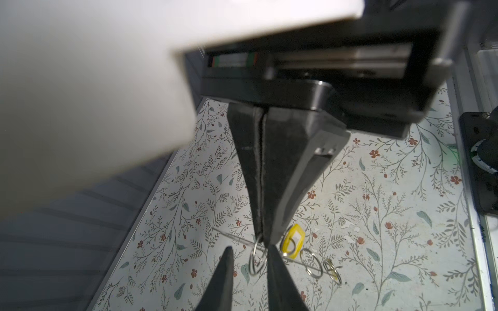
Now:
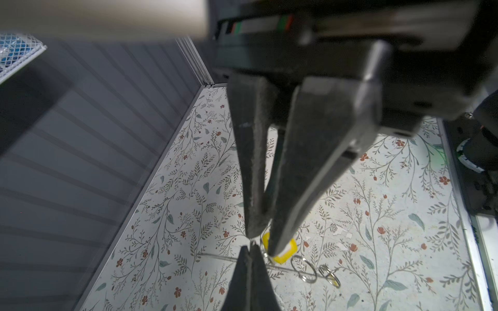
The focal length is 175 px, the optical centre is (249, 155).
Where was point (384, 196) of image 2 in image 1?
[394, 193]
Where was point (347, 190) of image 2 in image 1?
[357, 186]
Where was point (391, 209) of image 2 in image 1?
[399, 206]
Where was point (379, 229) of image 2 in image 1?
[386, 224]
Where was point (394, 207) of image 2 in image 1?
[403, 204]
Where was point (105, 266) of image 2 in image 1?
[127, 247]
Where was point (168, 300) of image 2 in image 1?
[185, 280]
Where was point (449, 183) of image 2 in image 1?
[460, 182]
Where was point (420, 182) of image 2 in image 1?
[431, 181]
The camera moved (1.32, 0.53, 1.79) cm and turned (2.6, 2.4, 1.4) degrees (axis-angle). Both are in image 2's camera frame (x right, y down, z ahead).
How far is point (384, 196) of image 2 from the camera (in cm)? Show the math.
Match in image 1: (394, 193)
Lens distortion: small
Without the rotation = (394, 193) rotated by (-2.6, -2.4, -1.4) degrees = (384, 197)
Parallax in y = 197 - 196 = 1 px, too small to triangulate
Estimated depth: about 33.4 cm
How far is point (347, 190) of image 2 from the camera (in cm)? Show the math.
Match in image 1: (357, 186)
Lens distortion: small
Without the rotation = (357, 186) rotated by (-2.6, -2.4, -1.4) degrees = (349, 191)
Parallax in x = 349 - 347 = 2 px, too small to triangulate
Estimated depth: about 36.1 cm
